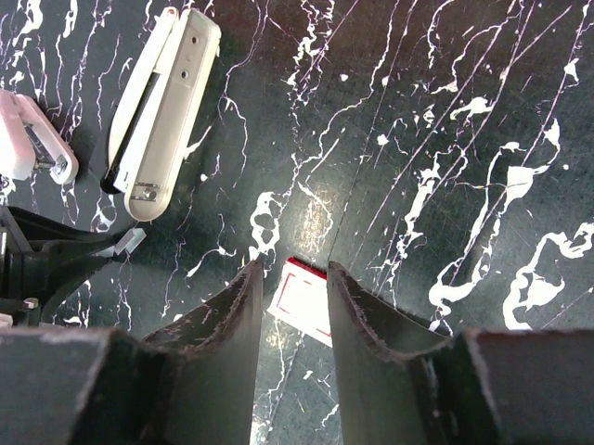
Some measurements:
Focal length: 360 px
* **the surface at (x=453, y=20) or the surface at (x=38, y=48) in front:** the surface at (x=453, y=20)
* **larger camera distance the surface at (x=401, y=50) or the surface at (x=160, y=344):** the surface at (x=401, y=50)
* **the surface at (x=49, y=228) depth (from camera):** 274 mm
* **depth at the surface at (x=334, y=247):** 242 mm
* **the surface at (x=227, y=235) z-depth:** 273 mm
